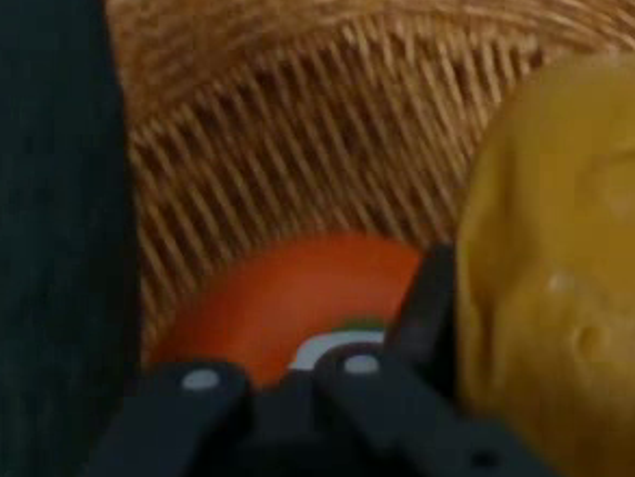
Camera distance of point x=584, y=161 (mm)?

157 millimetres

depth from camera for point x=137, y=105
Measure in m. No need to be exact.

0.31 metres

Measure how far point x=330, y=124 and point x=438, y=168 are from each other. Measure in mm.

28 millimetres

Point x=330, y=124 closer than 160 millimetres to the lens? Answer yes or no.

No

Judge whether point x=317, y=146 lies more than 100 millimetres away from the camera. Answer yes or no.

Yes

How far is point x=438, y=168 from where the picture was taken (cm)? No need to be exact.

31 centimetres

